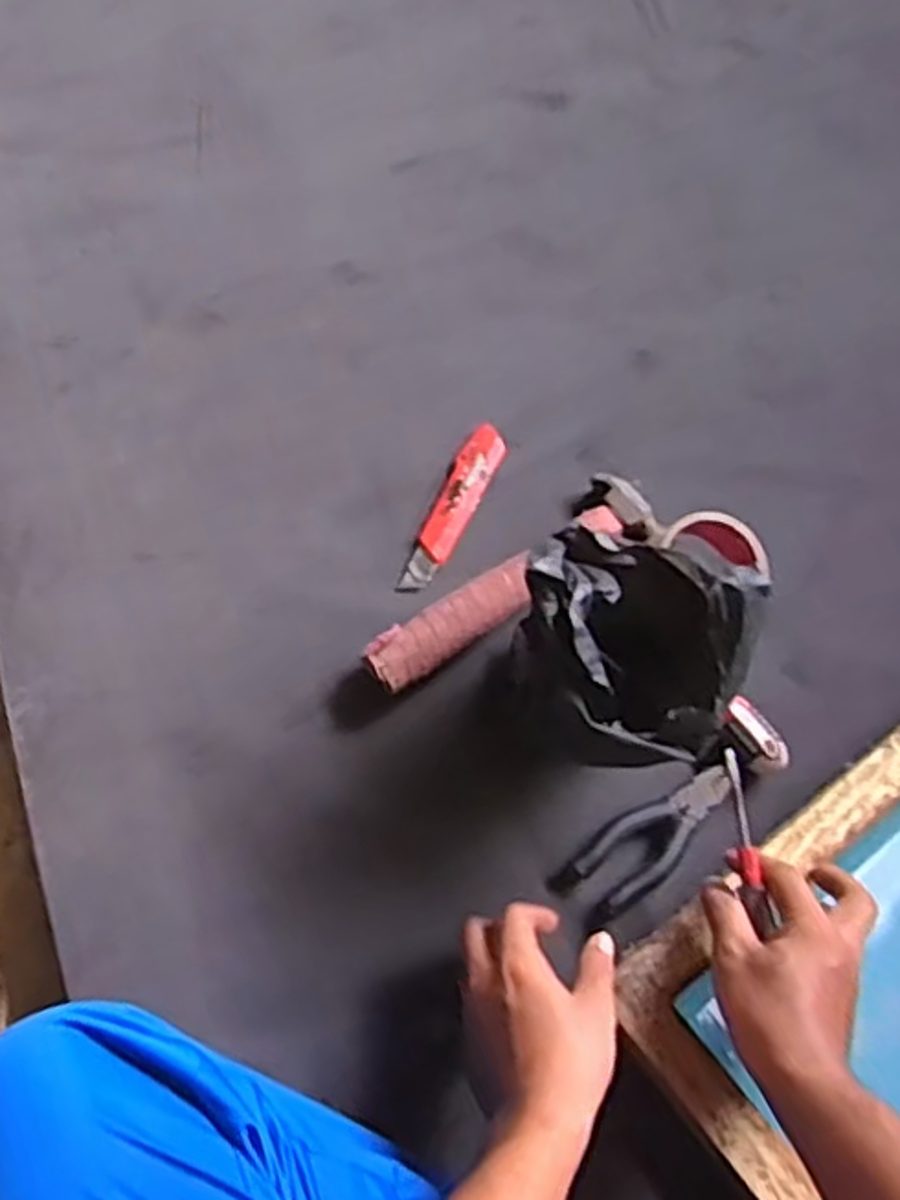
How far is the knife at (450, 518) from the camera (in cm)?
84.4
